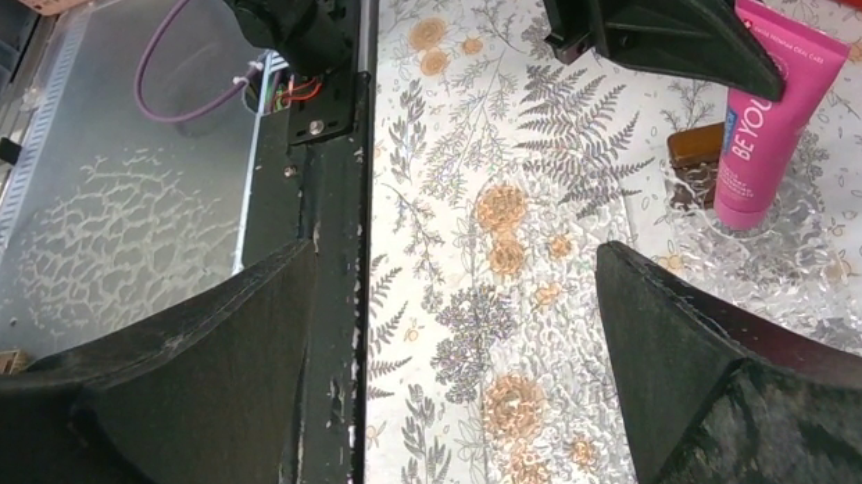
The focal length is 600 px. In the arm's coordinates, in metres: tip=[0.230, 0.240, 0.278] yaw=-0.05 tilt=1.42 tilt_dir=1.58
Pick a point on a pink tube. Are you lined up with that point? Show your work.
Pink tube: pixel (765, 125)
Where the gripper would land, going straight down: (617, 421)
Offset right in the image ≈ 0.098 m
Offset up in the image ≈ 0.091 m
Image right, in the arm's axes = (cos(yaw), sin(yaw)) = (cos(-0.05), sin(-0.05)) = (0.999, -0.050)
Image up, in the arm's axes = (-sin(yaw), cos(yaw)) = (0.050, 0.999)
Move = offset right × image right + offset up × image up = 0.098 × (0.999, -0.050) + 0.091 × (0.050, 0.999) = (0.102, 0.086) m
Goal = tip + move = (0.230, 0.240) + (0.102, 0.086) = (0.332, 0.326) m
Distance to move = √(0.102² + 0.086²) = 0.133 m
Lined up (within 0.02 m)? 0.133 ≥ 0.02, so no
